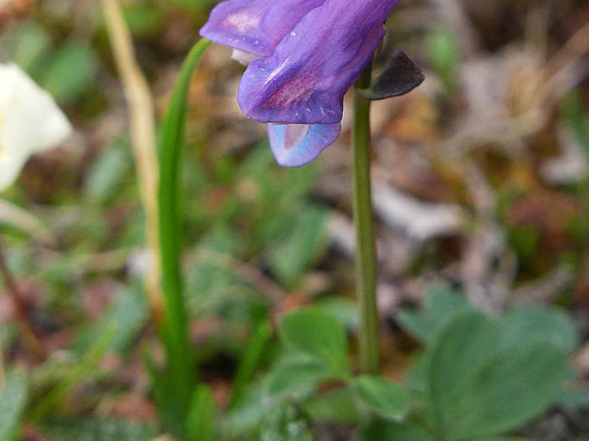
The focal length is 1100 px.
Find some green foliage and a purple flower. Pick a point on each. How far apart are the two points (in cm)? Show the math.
Green foliage: at (172, 252), depth ≈ 7.6 cm
Purple flower: at (336, 0), depth ≈ 5.7 cm
Difference across the image ≈ 1.8 cm
Depth difference = 7.6 - 5.7 = 1.9 cm
Straight-line distance = √(difference across the image² + depth difference²) = √(1.8² + 1.9²) = 2.6 cm
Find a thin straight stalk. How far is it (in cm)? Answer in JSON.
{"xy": [365, 232], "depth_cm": 6.6}
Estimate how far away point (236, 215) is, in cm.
11.0
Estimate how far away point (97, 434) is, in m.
0.082
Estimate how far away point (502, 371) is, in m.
0.073
